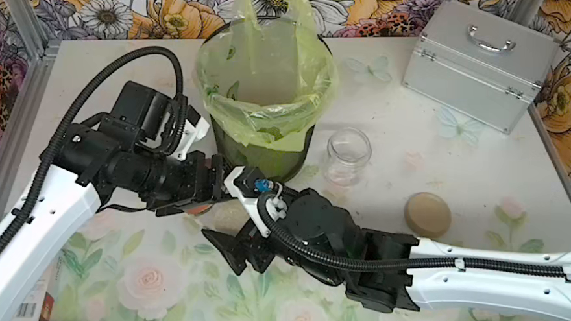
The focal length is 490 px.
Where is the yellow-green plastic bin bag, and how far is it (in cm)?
(267, 74), 98.7 cm
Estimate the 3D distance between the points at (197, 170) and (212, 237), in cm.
10.5
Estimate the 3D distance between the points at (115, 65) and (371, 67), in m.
0.775
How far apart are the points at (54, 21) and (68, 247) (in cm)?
58.6
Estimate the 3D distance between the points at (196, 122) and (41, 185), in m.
0.271
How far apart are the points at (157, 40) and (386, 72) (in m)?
0.572
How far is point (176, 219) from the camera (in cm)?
93.8
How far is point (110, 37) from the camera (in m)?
1.273
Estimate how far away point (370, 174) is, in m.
1.000
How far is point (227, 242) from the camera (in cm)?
64.1
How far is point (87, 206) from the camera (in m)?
0.501
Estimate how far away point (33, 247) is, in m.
0.452
